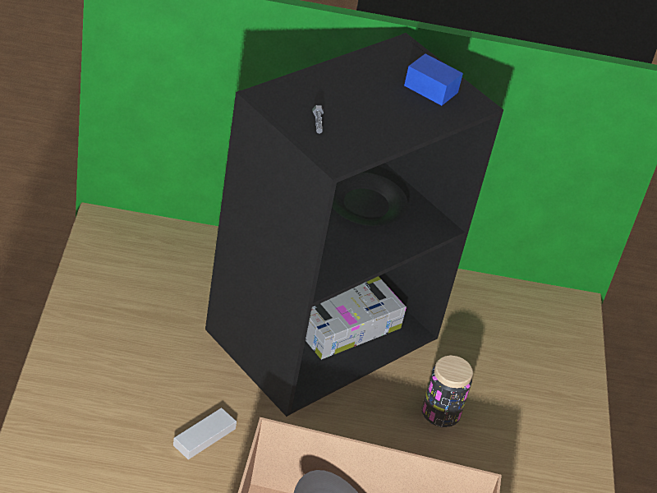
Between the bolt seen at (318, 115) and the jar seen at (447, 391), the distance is 0.57 m.
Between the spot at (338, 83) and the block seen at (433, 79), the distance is 0.16 m.
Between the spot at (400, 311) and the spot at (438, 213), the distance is 0.22 m.
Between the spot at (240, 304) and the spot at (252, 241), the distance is 0.16 m.
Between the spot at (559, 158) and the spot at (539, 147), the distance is 0.05 m.
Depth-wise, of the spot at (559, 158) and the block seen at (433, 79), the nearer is the block seen at (433, 79).
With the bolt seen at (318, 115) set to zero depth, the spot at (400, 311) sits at 0.42 m.
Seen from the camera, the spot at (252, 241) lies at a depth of 2.40 m.
